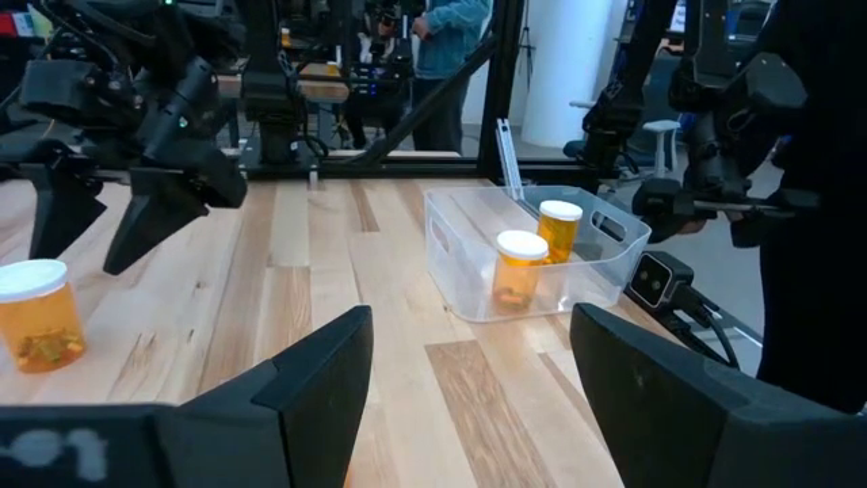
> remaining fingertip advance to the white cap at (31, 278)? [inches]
6.6 in.
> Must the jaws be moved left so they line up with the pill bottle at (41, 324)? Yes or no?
Yes.
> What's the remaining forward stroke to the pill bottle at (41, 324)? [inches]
6.4 in.
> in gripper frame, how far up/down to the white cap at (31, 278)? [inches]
2.4 in down.
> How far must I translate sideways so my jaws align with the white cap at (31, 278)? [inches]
11.0 in to the left.
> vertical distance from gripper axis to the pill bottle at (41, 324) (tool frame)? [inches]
3.7 in down.
